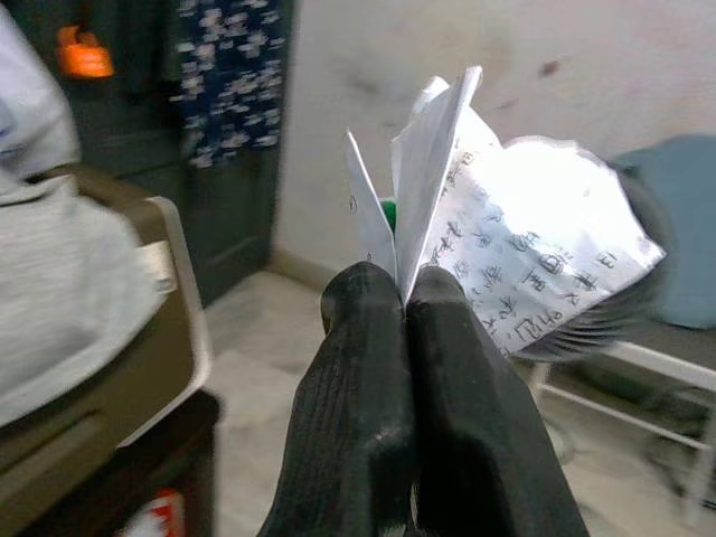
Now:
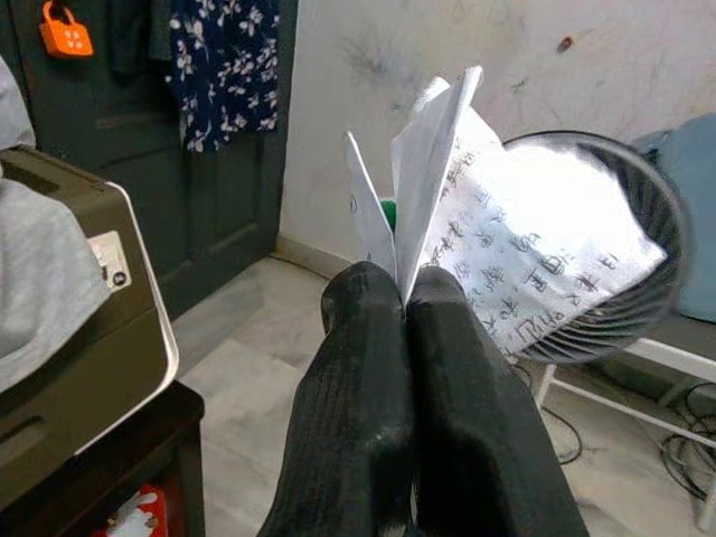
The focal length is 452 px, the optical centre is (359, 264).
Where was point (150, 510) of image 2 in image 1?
[165, 513]
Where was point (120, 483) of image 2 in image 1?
[153, 480]
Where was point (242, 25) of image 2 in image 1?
[244, 47]
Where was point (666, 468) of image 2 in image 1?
[650, 468]
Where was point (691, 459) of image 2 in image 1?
[673, 459]
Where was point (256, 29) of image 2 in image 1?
[261, 51]
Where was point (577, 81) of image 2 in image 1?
[561, 103]
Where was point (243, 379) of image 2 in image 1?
[244, 389]
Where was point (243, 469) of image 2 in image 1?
[248, 476]
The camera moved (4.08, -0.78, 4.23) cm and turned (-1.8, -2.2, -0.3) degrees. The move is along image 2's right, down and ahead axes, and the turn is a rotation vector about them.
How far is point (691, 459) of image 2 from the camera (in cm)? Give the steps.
Match in image 1: (673, 459)
Lens distortion: small
Corrected for the turn = (673, 459) rotated by (1.8, 2.2, 0.3) degrees = (694, 449)
Shift in y = 449 - 459 = -10 px
Pixels from centre = 449 - 264 = 185 px
Depth = (focal length * move down - pixels from centre * move ahead) / shift = (452 * (-0.78) - 185 * 4.23) / (-10) = (-352.56 - 782.55) / (-10) = -1135.11 / (-10) = 113.5 cm
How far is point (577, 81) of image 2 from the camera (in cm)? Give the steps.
Match in image 1: (561, 103)
Lens distortion: small
Corrected for the turn = (561, 103) rotated by (1.8, 2.2, 0.3) degrees = (586, 85)
Shift in x = 586 - 577 = 9 px, too small to triangulate
Depth ≈ 111.1 cm
